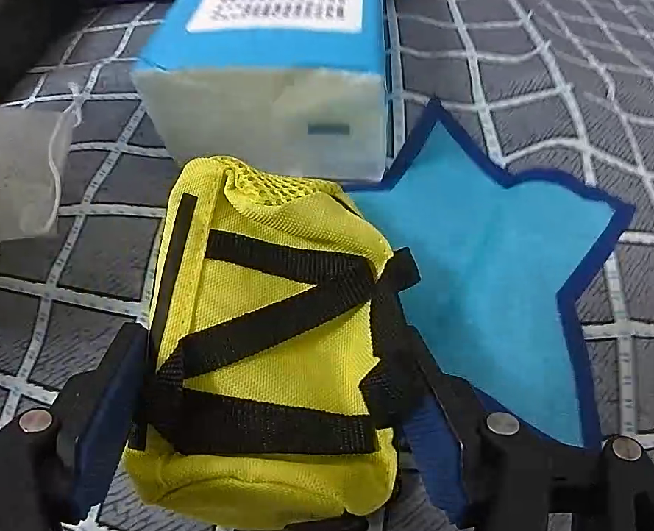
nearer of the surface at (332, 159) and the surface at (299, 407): The surface at (299, 407)
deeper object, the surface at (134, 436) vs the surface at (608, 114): The surface at (608, 114)
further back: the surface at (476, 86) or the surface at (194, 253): The surface at (476, 86)
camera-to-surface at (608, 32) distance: 243 millimetres
